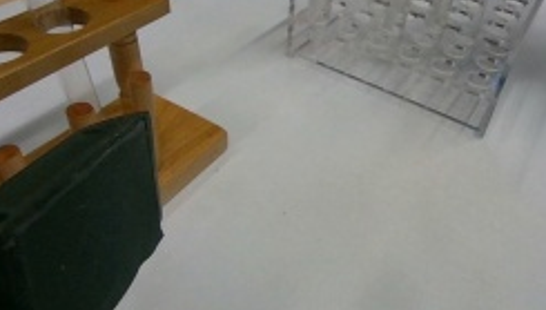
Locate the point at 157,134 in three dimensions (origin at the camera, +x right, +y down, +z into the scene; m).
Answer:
(-0.061, -0.011, 0.271)

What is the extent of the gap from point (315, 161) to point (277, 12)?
0.580ft

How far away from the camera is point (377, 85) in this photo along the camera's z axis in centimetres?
33.1

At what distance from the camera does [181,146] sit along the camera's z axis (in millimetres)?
266

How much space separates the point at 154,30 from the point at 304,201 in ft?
0.648

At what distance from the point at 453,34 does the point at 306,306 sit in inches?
6.98

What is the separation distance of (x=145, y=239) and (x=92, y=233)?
1.4 centimetres

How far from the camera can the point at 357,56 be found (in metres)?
0.344

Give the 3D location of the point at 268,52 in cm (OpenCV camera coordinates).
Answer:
(-0.3, -7.7, 36.0)

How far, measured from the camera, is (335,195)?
0.264 metres

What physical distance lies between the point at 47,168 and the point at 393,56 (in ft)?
0.932

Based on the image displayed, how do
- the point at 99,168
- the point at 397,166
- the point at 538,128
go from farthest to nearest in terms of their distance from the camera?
1. the point at 538,128
2. the point at 397,166
3. the point at 99,168

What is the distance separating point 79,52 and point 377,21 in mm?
180

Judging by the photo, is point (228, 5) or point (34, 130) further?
point (228, 5)

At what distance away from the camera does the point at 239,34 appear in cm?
37.7

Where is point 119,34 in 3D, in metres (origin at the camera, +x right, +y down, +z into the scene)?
(-0.068, -0.055, 0.225)

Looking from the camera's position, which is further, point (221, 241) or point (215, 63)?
point (215, 63)

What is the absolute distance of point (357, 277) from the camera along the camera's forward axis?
0.229 meters

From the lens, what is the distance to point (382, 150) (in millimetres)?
290

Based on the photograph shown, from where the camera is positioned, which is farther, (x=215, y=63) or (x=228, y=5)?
(x=228, y=5)

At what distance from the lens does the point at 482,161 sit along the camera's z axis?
0.285 meters

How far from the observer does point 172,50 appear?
35.8 cm

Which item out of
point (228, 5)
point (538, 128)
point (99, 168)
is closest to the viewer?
point (99, 168)
